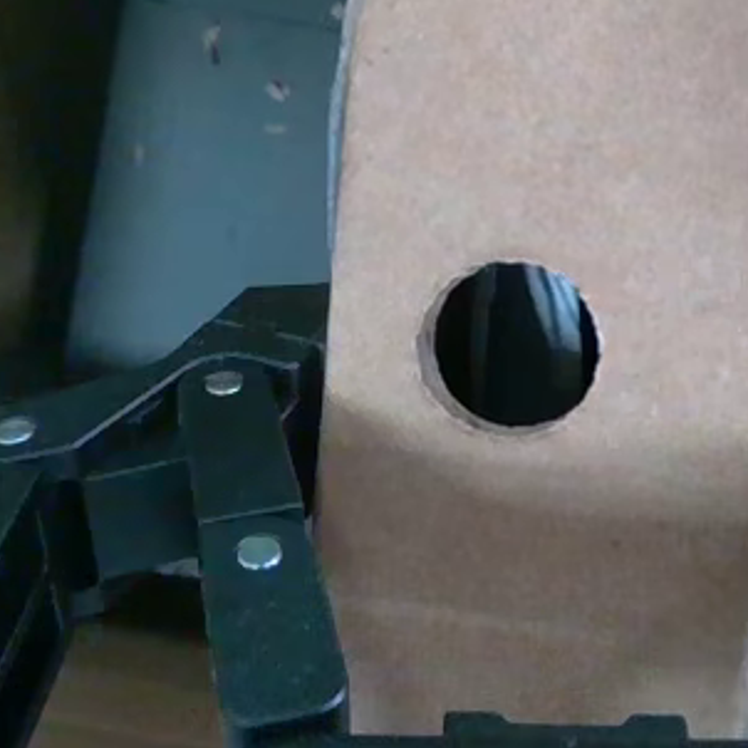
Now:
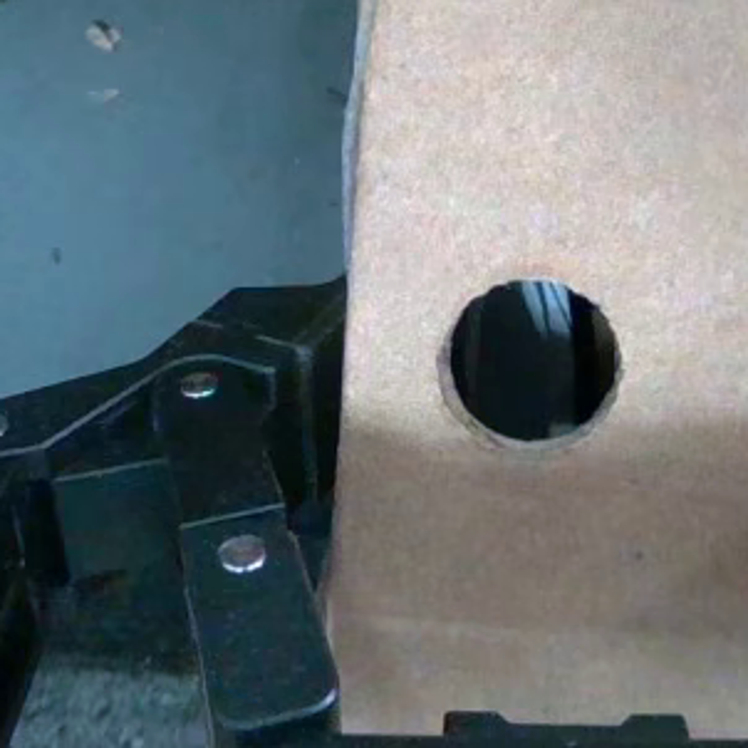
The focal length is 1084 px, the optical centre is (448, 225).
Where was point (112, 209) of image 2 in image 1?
[273, 209]
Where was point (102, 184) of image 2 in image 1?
[268, 192]
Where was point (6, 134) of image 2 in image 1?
[208, 153]
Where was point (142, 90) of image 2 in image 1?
[301, 130]
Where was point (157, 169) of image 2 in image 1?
[306, 184]
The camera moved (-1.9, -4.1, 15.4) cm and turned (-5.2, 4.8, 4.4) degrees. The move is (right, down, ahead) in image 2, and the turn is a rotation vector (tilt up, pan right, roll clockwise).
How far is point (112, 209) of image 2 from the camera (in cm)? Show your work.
In image 1: (273, 209)
Lens distortion: small
Corrected for the turn = (273, 209) rotated by (5.2, -4.8, -4.4) degrees = (173, 126)
Shift in y = 126 - 209 = -83 px
Pixels from centre = 126 - 225 = -99 px
Depth = (focal length · move down - pixels from centre · move ahead) / shift = (1084 · (-4.1) - (-99) · 15.4) / (-83) = (-4444.4 - (-1524.6)) / (-83) = -2919.8 / (-83) = 35.2 cm
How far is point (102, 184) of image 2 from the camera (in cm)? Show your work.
In image 1: (268, 192)
Lens distortion: small
Corrected for the turn = (268, 192) rotated by (5.2, -4.8, -4.4) degrees = (166, 109)
Shift in y = 109 - 184 = -75 px
Pixels from centre = 109 - 225 = -116 px
Depth = (focal length · move down - pixels from centre · move ahead) / shift = (1084 · (-4.1) - (-116) · 15.4) / (-75) = (-4444.4 - (-1786.4)) / (-75) = -2658 / (-75) = 35.4 cm
